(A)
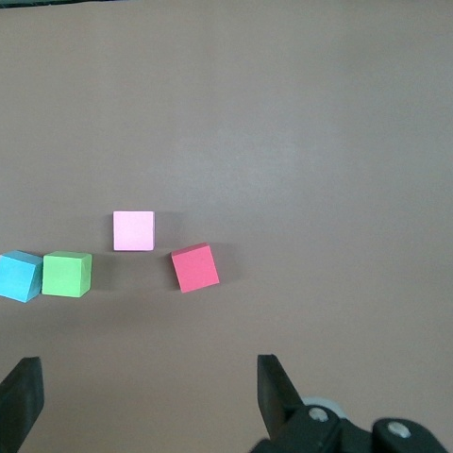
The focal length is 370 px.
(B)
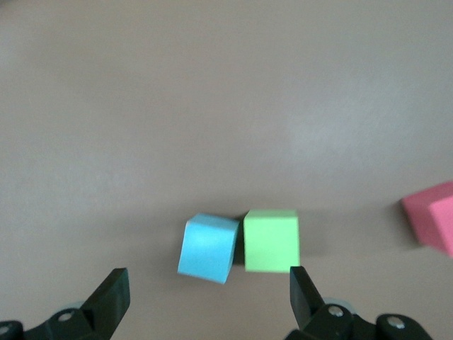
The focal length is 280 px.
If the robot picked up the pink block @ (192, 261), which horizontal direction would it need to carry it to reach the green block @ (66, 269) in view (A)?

Left.

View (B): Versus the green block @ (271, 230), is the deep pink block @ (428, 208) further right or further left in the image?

Right.

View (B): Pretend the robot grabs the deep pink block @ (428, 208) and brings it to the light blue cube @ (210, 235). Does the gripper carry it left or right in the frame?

Left.

